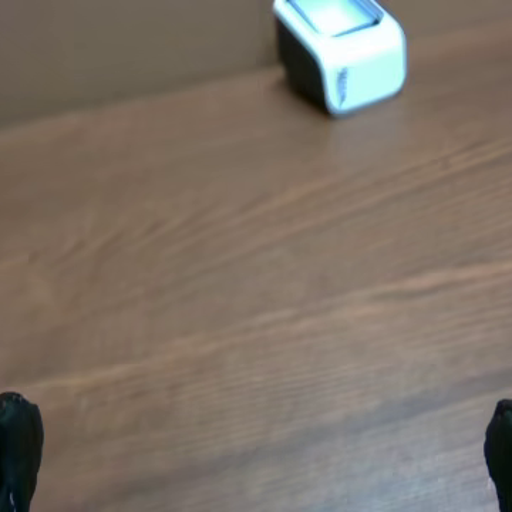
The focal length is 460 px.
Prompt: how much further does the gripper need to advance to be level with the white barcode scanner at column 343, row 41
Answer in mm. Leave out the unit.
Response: 384

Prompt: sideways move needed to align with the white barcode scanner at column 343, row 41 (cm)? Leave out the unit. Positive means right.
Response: +7.7

